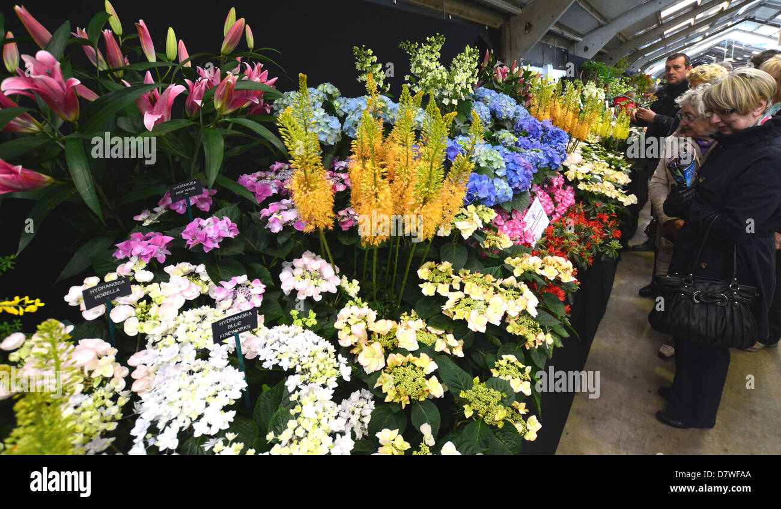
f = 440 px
<question>Let me know whether the black handbag is farther from the camera than 2.6 ft.</question>
<answer>yes</answer>
<question>farther from camera: the man in dark jacket than the woman with glasses seen at (x=679, y=161)?</question>
<answer>yes</answer>
<question>How far off is the surface at (x=762, y=407) from whoever took this picture? (in feet) Tell me briefly.</question>
<answer>Roughly 7.4 ft.</answer>
<question>What depth does the camera see the surface at (x=723, y=286) at? (in feet) Tell me briefly.</question>
<answer>It's 5.7 ft away.</answer>
<question>So is the shoe seen at (x=674, y=422) further from the camera than 4 ft, would you say?</question>
<answer>yes</answer>
